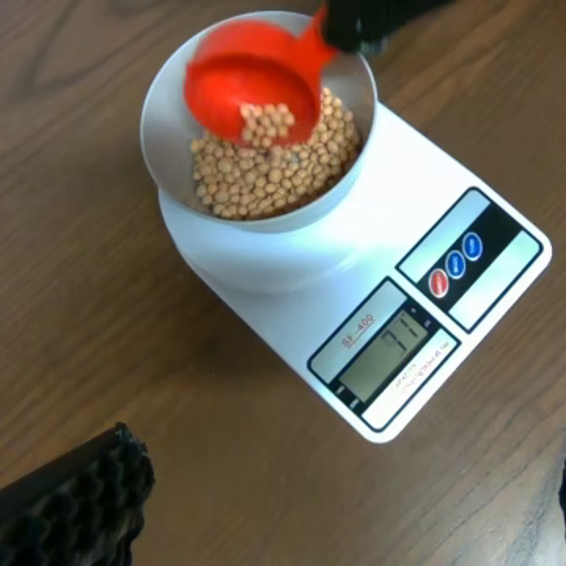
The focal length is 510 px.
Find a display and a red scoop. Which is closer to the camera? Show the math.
Display: pixel (389, 351), depth ≈ 28.0 cm
Red scoop: pixel (255, 65), depth ≈ 22.5 cm
Comparison: 22.5 < 28.0
Closer: red scoop
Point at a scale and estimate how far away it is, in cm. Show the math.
Location: (374, 291)
Edges: (260, 334), (433, 143)
Span in the image = sqrt((433 - 260)^2 + (334 - 143)^2) = 258 px
Actual span ≈ 15.1 cm
Depth = focal length * actual span / span in the image = 510 * 15.1 / 258 = 29.8 cm
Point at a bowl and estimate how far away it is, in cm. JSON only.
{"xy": [169, 128], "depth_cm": 26.8}
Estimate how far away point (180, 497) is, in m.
0.288
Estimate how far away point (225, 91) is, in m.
0.236
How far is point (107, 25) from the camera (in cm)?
38.2
